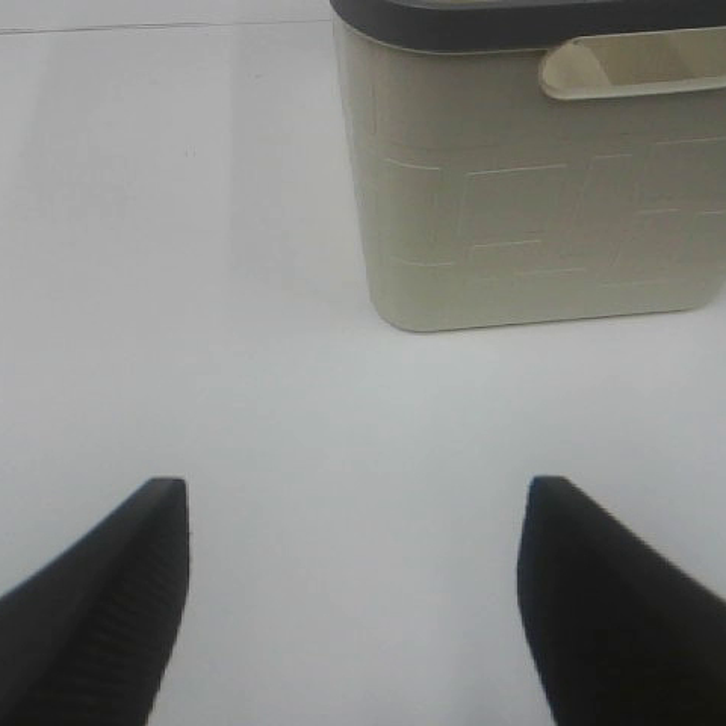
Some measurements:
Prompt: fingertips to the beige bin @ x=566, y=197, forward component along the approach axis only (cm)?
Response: 27.2 cm.

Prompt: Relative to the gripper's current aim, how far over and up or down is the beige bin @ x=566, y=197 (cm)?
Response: 11.0 cm right, then 0.3 cm up.

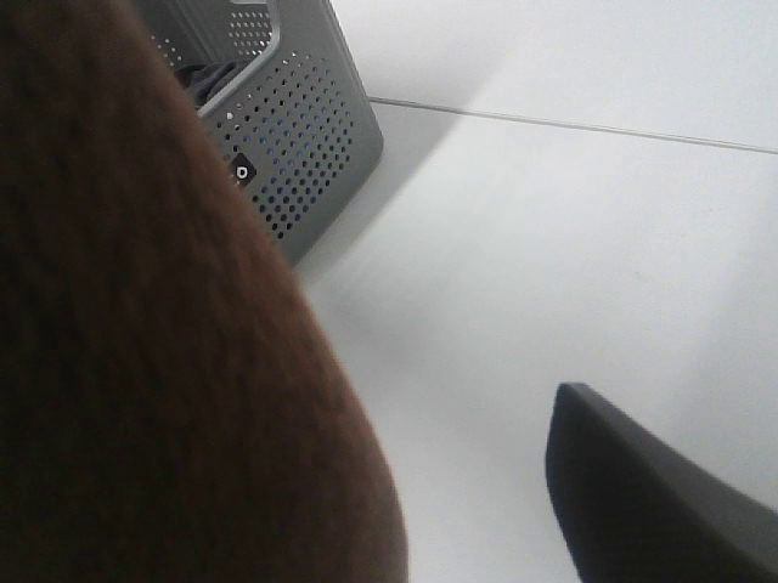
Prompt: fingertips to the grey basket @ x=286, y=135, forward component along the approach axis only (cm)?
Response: 27.0 cm.

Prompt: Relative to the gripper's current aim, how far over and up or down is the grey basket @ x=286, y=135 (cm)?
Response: 5.6 cm left, then 1.8 cm up.

